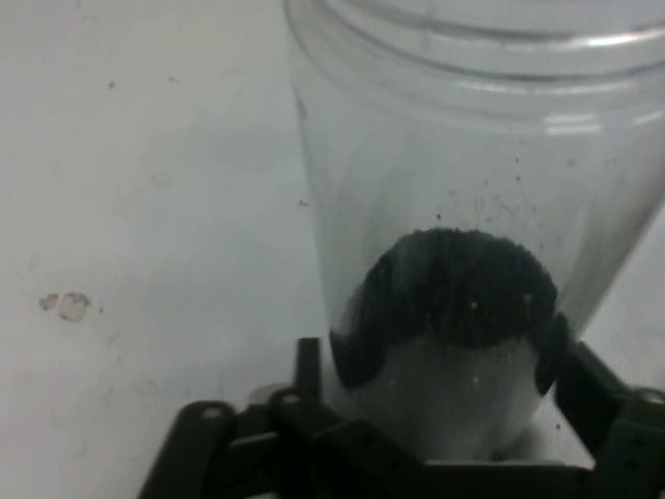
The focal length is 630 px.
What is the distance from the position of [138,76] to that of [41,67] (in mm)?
55

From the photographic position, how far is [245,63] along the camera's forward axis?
12.85 inches

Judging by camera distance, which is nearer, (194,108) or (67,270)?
(67,270)

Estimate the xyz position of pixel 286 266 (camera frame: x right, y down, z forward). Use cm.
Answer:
(-1.9, 0.7, 25.6)

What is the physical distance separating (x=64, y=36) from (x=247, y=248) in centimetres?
18.2

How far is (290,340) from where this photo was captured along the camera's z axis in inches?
9.32

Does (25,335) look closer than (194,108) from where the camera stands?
Yes

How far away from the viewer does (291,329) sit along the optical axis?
0.239 meters

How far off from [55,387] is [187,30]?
0.672ft

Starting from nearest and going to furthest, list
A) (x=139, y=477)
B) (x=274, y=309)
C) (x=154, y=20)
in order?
1. (x=139, y=477)
2. (x=274, y=309)
3. (x=154, y=20)

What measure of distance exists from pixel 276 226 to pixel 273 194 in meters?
0.017

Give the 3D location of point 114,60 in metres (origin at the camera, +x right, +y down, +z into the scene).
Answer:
(-0.114, -0.099, 0.334)

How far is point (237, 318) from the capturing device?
243 mm

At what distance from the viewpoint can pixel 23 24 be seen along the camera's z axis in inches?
14.02

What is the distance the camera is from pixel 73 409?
0.744 ft

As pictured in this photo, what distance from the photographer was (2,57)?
341 millimetres

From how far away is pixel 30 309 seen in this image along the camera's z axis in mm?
251

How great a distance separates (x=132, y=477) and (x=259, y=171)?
0.138 meters

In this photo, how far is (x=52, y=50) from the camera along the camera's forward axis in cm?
34.2

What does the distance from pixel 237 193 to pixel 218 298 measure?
0.175 ft

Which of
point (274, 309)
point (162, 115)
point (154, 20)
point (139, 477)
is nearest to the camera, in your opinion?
point (139, 477)

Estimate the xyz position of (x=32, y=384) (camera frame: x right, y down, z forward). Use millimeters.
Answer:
(-110, 50, 233)

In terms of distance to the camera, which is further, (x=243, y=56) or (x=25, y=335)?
(x=243, y=56)
